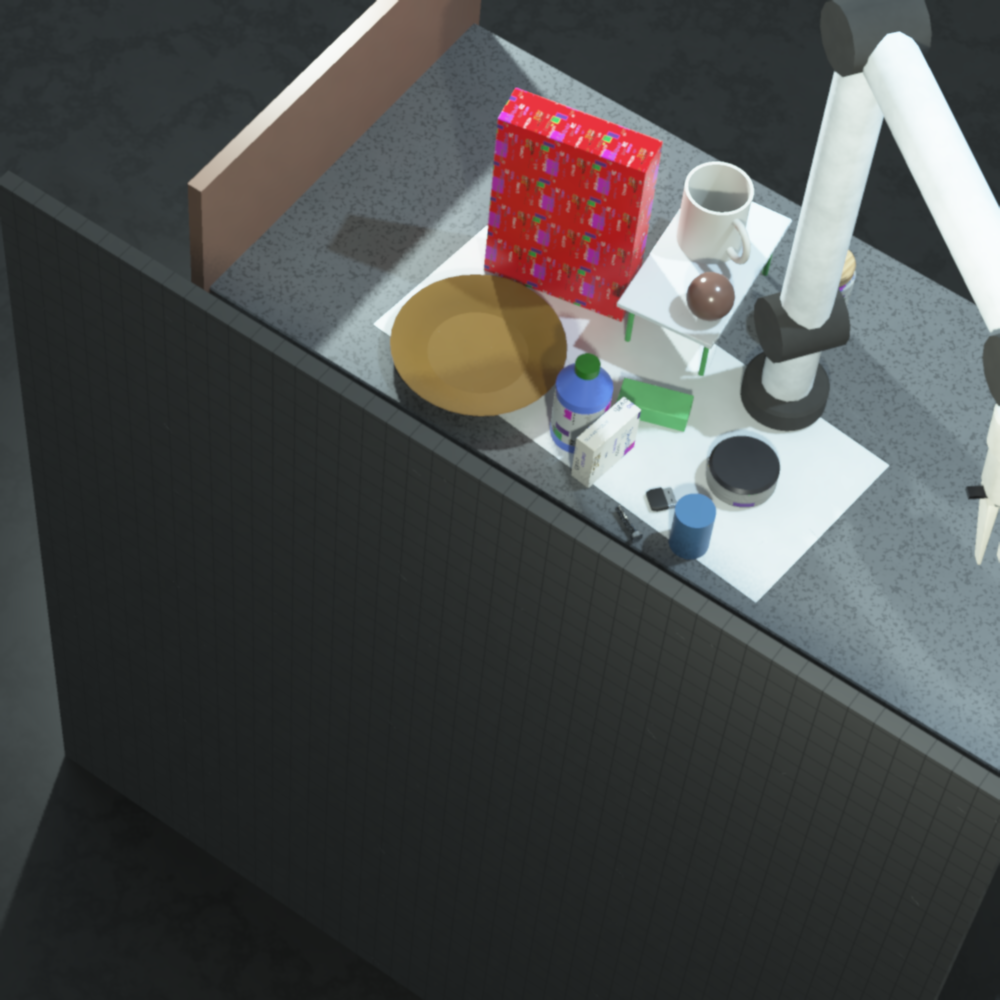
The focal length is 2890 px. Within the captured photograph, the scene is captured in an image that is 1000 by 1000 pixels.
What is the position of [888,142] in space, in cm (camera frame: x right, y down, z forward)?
(63.5, -58.5, 472.7)

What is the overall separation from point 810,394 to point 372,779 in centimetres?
69.6

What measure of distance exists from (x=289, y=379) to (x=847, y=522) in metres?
0.81

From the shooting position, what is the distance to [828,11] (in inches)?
116.35

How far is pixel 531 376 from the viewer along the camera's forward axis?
11.407ft

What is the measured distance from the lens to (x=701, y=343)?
342.5cm

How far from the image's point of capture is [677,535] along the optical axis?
3327 millimetres

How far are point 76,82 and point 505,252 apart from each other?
1.40 m

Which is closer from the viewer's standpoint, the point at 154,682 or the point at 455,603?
the point at 455,603

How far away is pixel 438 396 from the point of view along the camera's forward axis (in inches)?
135.53

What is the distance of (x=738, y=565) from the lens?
3354 mm

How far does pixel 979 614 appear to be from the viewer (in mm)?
3338

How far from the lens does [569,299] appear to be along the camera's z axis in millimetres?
3549

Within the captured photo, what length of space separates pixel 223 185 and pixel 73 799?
3.228 ft

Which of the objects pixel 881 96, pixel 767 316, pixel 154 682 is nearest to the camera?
pixel 881 96

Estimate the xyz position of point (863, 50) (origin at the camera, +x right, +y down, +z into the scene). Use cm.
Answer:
(36.8, -45.5, 292.2)

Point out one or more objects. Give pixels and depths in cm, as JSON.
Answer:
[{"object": "mug", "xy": [715, 214], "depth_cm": 341.1}, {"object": "plate", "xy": [478, 344], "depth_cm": 350.5}]

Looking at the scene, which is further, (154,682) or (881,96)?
(154,682)
